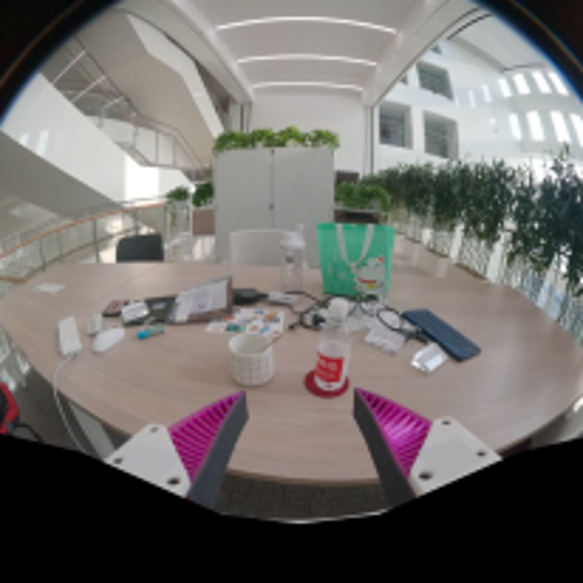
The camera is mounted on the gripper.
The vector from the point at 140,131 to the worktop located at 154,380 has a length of 17 feet.
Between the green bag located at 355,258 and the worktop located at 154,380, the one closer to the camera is the worktop.
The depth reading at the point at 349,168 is 21 feet.
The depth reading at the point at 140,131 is 11 feet.
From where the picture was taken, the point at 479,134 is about 11 feet away.
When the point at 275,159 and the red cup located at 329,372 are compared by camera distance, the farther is the point at 275,159.
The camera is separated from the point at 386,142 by 18 feet.
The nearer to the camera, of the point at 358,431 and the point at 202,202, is the point at 358,431.
